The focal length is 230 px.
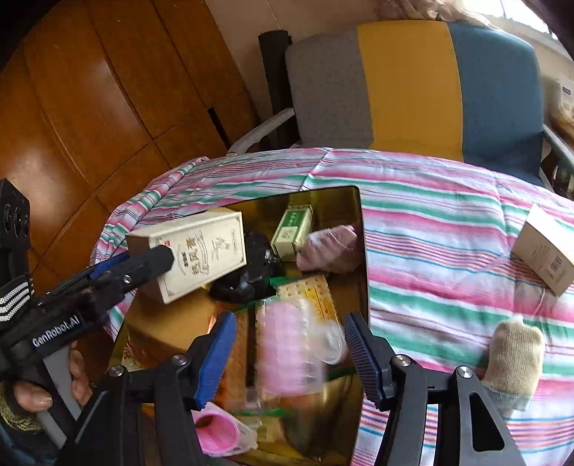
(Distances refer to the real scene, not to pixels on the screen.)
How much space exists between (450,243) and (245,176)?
40.8 cm

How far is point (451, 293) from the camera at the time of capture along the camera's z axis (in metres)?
0.17

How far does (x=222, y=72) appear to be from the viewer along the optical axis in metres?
1.12

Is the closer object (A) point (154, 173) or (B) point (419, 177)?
(B) point (419, 177)

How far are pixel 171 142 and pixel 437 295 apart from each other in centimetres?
121.0

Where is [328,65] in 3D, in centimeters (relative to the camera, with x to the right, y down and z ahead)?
(16.5, -70.4, 74.8)

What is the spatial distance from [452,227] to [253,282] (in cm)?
23.7

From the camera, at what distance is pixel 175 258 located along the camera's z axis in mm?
140

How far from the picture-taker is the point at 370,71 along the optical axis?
66.6 cm

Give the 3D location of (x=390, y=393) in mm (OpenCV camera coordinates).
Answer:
(37, 56, 60)

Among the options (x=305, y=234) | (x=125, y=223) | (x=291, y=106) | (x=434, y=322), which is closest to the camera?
(x=434, y=322)

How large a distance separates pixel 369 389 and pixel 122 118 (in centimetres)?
119.1

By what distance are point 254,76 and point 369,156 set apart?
1.27 metres

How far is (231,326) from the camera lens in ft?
0.34

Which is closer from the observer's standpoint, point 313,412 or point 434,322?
point 313,412

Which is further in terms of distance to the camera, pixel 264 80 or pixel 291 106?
pixel 264 80

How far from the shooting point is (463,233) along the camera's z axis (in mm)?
210

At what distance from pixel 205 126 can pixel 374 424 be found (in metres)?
1.36

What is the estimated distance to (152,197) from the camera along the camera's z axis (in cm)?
60.9

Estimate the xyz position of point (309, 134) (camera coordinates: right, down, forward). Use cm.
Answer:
(10.5, -46.9, 100.5)

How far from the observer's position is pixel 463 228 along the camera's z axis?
8.44 inches

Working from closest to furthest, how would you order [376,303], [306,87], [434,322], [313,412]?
[313,412]
[434,322]
[376,303]
[306,87]

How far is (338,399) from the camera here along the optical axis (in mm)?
137
